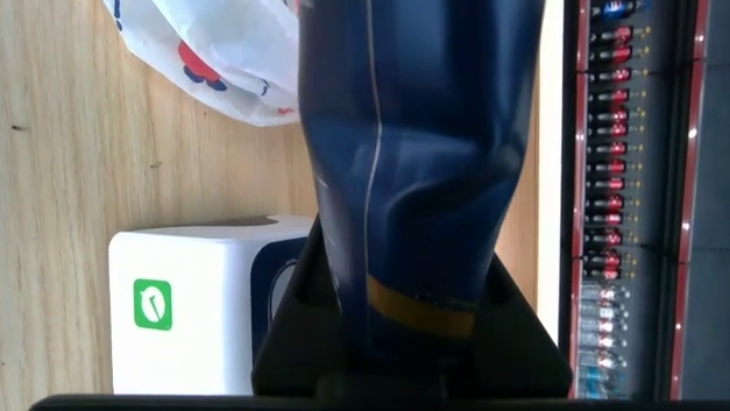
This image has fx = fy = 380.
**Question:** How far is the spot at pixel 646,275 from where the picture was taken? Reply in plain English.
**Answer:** 1593 millimeters, roughly.

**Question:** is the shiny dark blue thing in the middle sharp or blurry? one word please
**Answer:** blurry

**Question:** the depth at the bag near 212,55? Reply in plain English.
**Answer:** The camera is 165 millimeters from the bag near 212,55.

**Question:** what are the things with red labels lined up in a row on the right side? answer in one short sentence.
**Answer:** they're bottles of dark soda.

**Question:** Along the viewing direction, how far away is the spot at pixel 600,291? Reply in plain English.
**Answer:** Looks like 1621 millimeters.

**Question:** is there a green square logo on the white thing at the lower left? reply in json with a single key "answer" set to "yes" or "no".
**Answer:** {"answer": "yes"}

